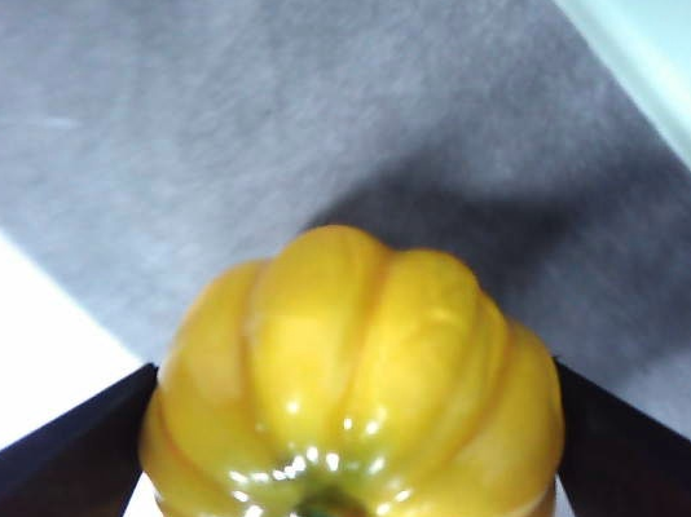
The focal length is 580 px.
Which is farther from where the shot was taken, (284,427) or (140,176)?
(140,176)

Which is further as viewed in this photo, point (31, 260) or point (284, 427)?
point (31, 260)

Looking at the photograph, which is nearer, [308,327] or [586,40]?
[308,327]

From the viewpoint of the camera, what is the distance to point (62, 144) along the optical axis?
15.5cm

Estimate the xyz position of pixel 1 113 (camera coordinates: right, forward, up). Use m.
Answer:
(-0.091, 0.156, 0.039)

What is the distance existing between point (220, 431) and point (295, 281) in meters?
0.03

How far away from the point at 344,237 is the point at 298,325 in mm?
20

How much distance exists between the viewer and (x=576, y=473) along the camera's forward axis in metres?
0.10

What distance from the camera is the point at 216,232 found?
0.15m

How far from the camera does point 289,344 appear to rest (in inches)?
3.57

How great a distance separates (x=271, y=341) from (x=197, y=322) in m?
0.02

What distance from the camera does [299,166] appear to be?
0.14m

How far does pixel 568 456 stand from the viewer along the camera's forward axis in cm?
10.7

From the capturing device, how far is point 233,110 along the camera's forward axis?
5.52 inches

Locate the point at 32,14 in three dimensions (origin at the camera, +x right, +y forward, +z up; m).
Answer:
(-0.076, 0.142, 0.060)

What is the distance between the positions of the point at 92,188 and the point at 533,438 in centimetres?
12.8

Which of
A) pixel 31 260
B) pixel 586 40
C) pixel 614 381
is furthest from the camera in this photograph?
pixel 31 260

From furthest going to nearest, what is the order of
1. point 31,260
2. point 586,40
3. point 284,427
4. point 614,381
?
point 31,260
point 614,381
point 586,40
point 284,427

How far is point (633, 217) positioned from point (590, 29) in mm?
42

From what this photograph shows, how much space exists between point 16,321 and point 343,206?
116 mm

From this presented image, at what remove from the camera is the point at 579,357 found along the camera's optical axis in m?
0.15

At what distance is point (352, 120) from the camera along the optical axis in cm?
13.4

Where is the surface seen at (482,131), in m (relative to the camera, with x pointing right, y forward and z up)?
(0.030, 0.129, 0.028)
